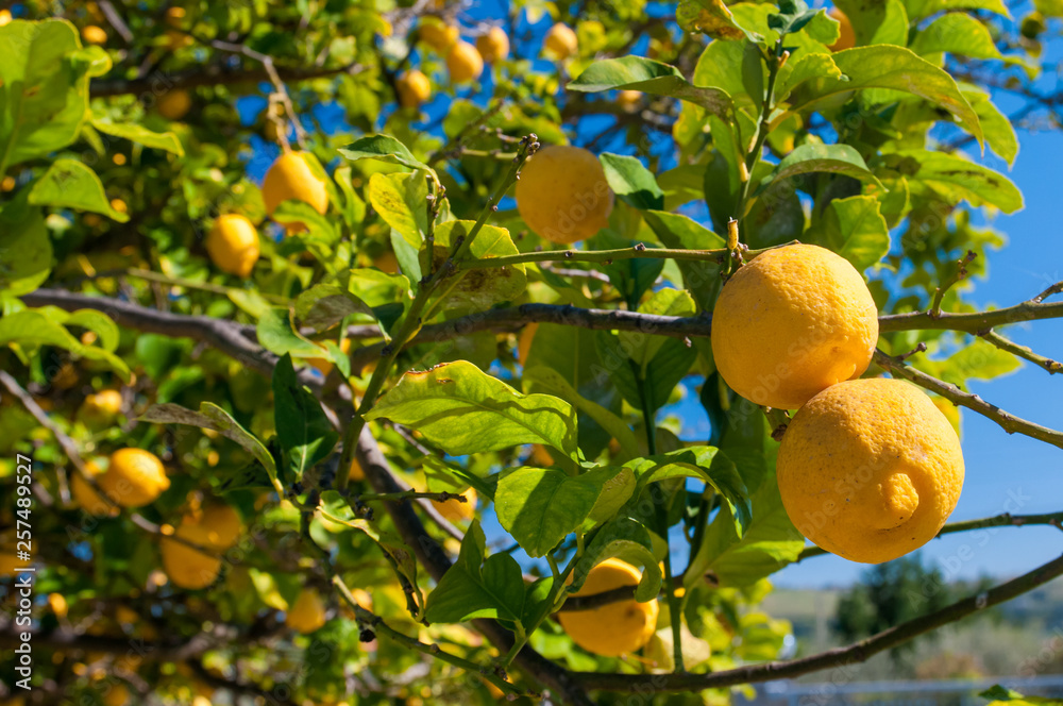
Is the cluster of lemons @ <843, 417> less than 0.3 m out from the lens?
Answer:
No
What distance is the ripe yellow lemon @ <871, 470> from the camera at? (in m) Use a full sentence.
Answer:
From the viewpoint of this photo, the ripe yellow lemon @ <871, 470> is 0.384 m away.
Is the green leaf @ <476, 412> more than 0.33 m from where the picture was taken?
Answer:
Yes
